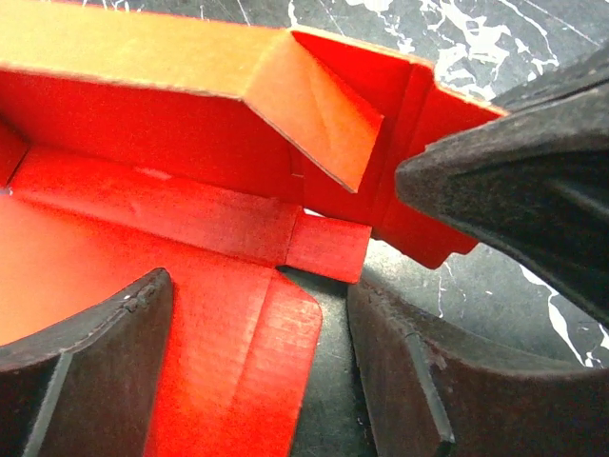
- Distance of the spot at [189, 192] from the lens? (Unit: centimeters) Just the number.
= 14.8
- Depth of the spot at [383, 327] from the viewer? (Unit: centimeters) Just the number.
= 10.5
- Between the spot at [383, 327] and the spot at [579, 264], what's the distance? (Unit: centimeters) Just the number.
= 4.3
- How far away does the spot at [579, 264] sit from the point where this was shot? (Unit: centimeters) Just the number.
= 8.3
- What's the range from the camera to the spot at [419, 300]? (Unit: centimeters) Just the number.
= 15.7
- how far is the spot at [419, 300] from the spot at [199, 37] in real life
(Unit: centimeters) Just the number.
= 12.0
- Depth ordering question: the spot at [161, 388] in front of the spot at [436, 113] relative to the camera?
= no
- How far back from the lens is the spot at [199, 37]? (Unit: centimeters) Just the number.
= 7.5
